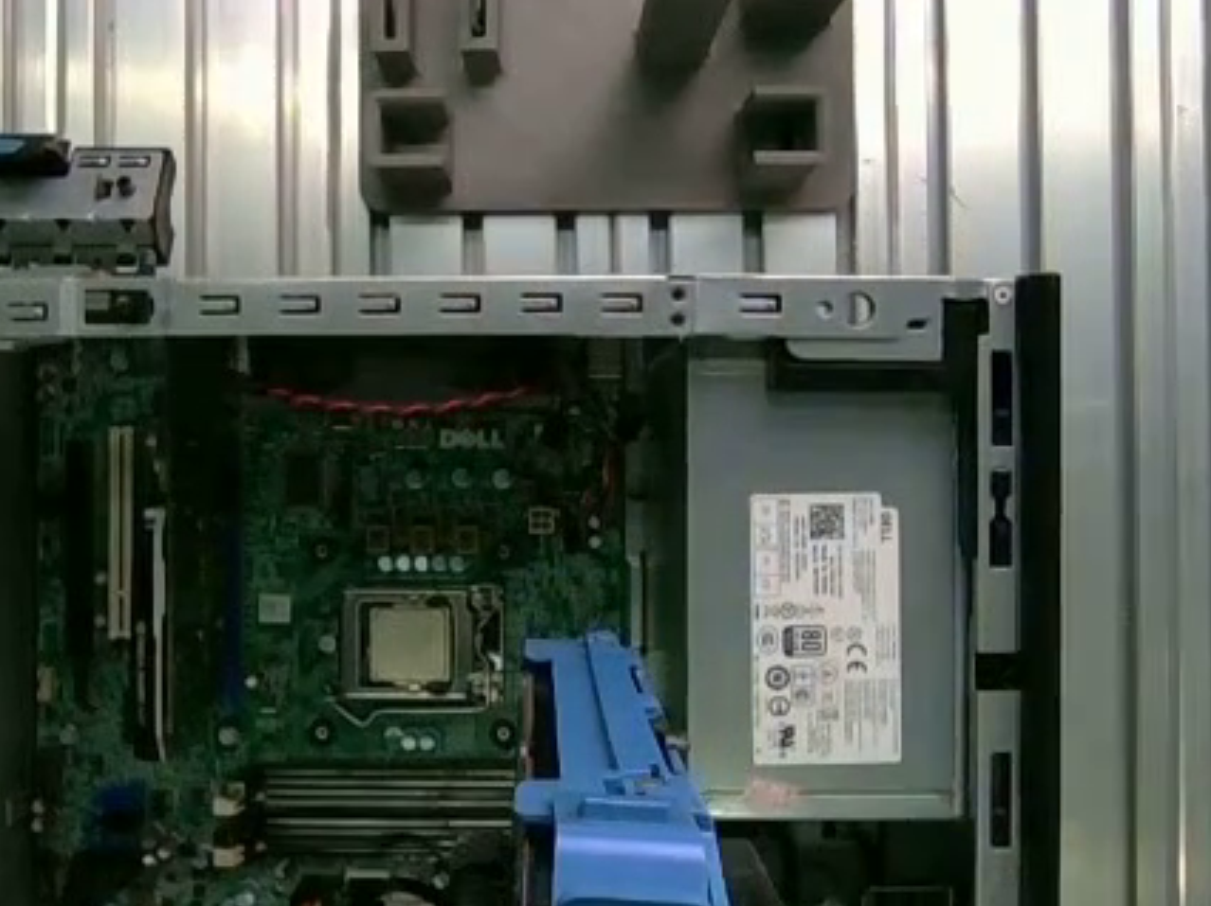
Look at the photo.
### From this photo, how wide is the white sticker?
42 millimeters.

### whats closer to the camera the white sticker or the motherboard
The white sticker.

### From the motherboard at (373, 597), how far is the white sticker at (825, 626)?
203 millimeters.

